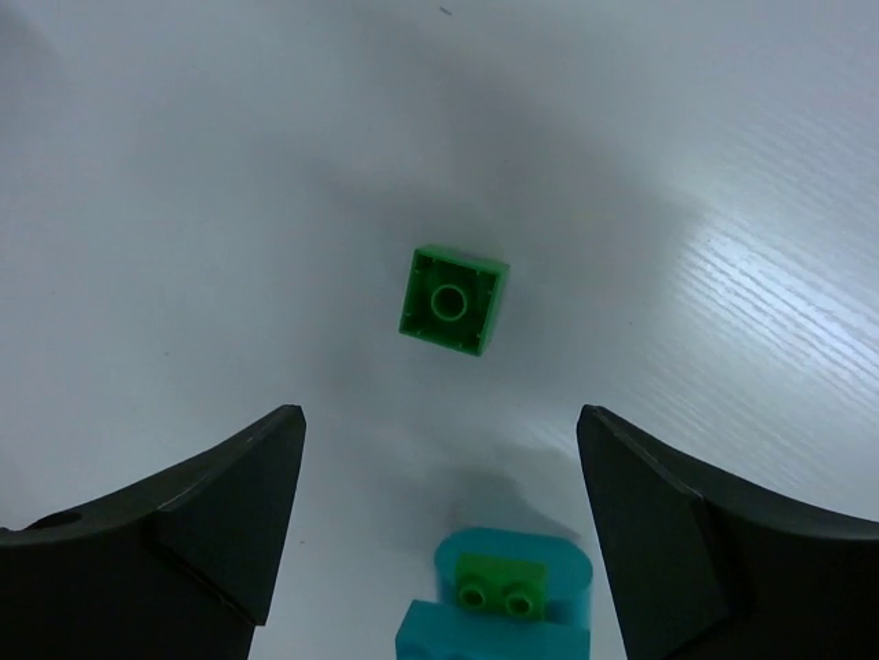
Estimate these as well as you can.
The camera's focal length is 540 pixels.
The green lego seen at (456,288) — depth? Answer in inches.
Its depth is about 7.5 in.
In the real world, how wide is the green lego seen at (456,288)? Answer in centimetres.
It measures about 3.3 cm.
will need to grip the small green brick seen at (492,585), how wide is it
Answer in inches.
Somewhere near 0.7 in.
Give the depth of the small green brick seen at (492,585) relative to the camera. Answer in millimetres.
Close to 185 mm.
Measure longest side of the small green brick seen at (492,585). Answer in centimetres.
It comes to about 3.0 cm.
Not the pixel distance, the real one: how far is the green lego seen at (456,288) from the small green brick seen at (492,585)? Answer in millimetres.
The distance is about 103 mm.
